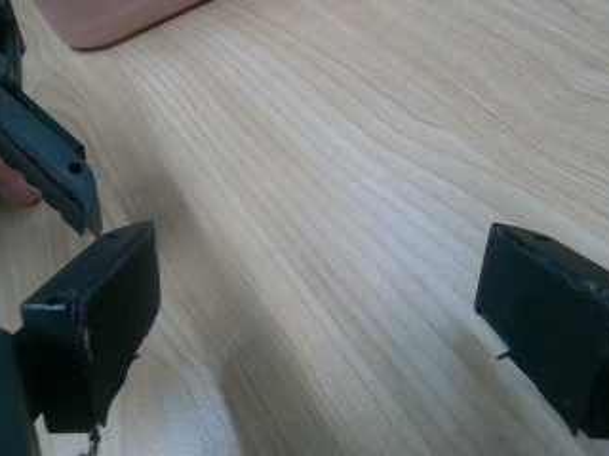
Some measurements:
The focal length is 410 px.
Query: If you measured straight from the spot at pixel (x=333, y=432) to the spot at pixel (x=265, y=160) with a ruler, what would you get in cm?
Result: ~9.7 cm
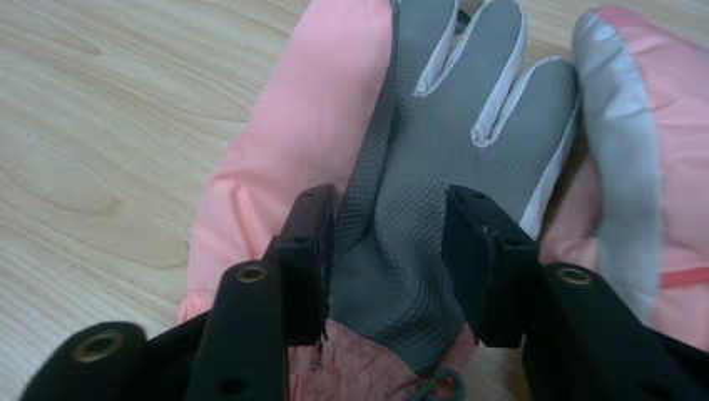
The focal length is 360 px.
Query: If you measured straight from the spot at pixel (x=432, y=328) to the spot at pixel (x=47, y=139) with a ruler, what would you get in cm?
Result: ~18.4 cm
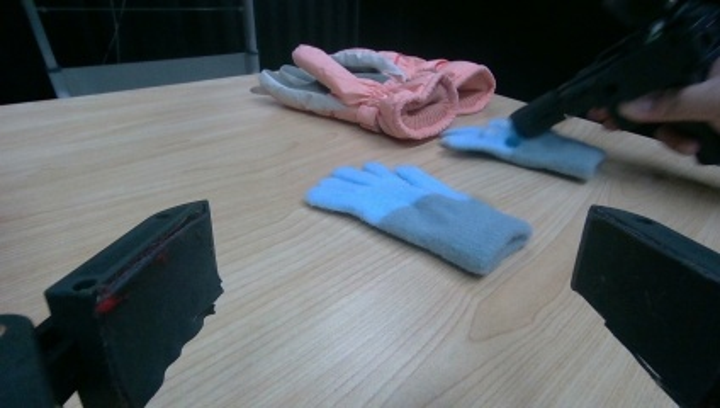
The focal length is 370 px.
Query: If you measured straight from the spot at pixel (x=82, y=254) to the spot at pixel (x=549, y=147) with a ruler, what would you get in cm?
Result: ~33.0 cm
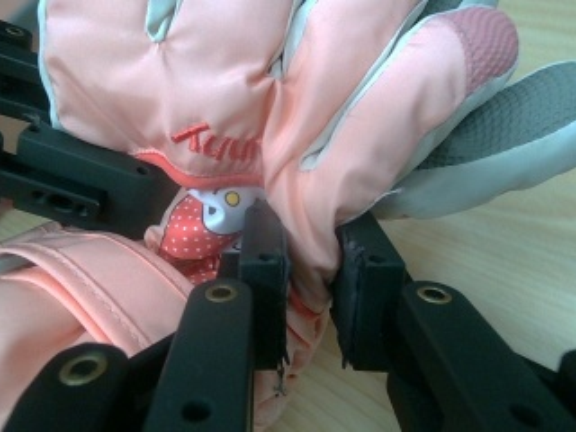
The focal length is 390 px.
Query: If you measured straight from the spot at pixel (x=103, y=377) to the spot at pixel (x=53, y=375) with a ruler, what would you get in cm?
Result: ~0.7 cm
